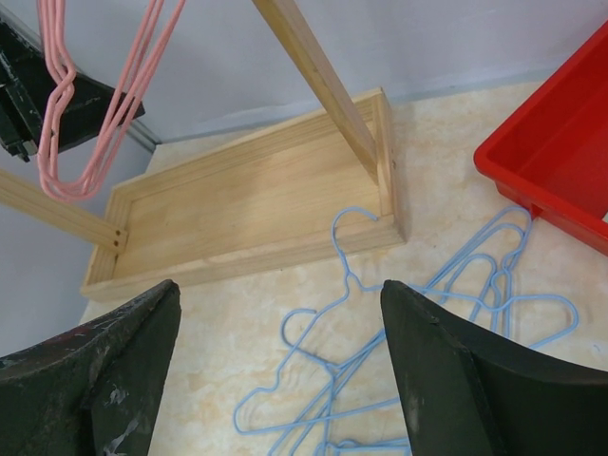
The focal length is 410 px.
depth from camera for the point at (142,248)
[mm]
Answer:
763 mm or so.
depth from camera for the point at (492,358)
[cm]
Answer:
Estimated at 8 cm.
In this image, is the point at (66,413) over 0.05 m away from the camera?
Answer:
yep
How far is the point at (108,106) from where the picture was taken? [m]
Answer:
Close to 0.30 m.
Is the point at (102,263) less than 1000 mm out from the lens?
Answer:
yep
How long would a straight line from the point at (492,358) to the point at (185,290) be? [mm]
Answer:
Just about 638 mm.
